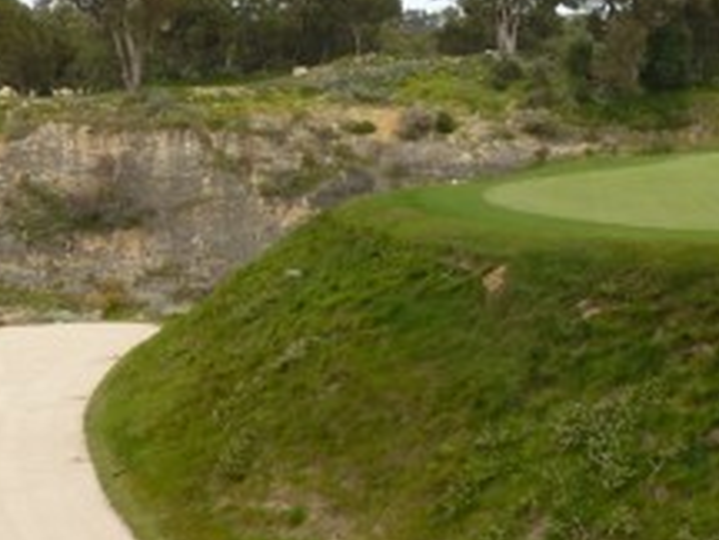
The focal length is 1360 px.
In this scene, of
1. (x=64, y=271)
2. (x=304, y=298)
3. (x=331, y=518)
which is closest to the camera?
(x=331, y=518)

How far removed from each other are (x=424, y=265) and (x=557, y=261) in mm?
3562

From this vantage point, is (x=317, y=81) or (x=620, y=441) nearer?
(x=620, y=441)

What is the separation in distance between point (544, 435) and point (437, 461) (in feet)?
5.73

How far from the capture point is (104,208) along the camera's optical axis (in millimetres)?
61570

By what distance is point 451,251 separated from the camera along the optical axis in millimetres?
24251

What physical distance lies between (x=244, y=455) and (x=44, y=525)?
3732mm

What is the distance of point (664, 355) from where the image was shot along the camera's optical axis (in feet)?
60.7

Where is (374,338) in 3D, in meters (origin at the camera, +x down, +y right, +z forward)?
(1.17, 0.29, 23.55)

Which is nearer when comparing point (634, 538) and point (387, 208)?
point (634, 538)

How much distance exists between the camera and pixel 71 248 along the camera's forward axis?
60.5 metres

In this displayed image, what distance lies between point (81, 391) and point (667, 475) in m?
21.8

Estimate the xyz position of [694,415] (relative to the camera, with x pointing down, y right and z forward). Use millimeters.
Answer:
(1880, 4325, 17222)

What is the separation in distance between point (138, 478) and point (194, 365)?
4557 mm

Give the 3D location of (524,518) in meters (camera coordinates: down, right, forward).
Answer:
(3.20, 2.14, 17.46)

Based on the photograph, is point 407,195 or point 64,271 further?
point 64,271

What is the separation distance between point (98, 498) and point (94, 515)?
3.36ft

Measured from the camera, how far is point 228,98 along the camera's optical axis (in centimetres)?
6916

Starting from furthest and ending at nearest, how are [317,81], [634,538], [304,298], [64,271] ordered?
[317,81]
[64,271]
[304,298]
[634,538]

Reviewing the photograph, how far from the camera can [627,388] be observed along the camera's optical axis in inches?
726

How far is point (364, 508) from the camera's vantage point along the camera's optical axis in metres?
19.7

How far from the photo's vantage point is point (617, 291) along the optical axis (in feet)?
65.9

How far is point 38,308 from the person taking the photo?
55245 mm
